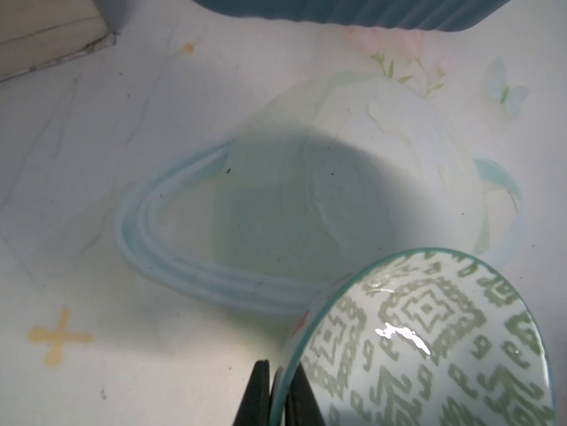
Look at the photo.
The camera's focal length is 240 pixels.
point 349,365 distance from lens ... 4.6 inches
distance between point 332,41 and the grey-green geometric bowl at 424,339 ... 6.5 inches
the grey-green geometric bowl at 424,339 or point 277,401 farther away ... the grey-green geometric bowl at 424,339
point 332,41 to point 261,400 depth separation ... 3.4 inches
